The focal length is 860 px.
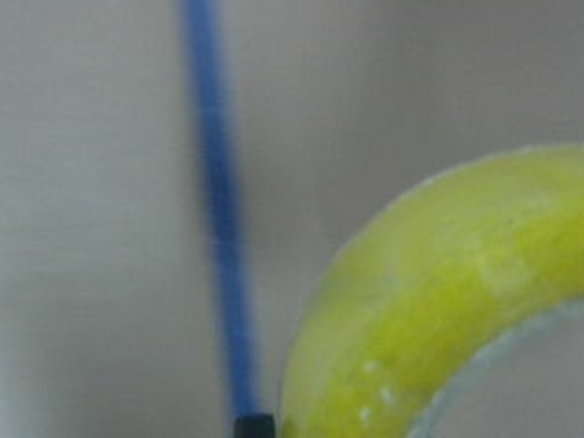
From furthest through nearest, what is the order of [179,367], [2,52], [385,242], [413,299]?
[179,367] > [2,52] > [385,242] > [413,299]

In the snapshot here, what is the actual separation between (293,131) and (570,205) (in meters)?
0.122

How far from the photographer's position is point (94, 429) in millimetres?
239

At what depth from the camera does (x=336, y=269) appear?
0.159 meters

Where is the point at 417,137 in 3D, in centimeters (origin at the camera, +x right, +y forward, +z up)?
(3.4, 23.5, 2.2)

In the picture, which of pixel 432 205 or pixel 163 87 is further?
pixel 163 87

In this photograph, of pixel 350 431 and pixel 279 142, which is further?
pixel 279 142

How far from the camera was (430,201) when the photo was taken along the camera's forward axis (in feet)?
0.506

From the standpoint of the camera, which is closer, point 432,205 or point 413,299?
point 413,299

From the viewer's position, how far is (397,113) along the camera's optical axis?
0.764 ft

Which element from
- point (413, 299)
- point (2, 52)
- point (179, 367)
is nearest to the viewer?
point (413, 299)

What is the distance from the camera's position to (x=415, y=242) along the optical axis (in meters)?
0.134

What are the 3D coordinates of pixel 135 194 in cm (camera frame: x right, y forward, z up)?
(-4.2, 22.9, 0.7)

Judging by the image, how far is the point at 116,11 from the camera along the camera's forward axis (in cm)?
22.0

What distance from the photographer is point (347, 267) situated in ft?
0.503

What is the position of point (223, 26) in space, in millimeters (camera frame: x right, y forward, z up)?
(-18, 224, 49)

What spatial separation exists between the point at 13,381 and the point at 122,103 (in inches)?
3.24

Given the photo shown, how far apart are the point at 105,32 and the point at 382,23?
0.071 metres

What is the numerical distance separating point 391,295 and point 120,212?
12.5 cm

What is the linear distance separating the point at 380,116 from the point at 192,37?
0.176ft

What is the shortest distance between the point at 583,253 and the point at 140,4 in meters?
0.143

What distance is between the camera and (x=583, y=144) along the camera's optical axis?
229 mm

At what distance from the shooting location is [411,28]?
22.9 cm
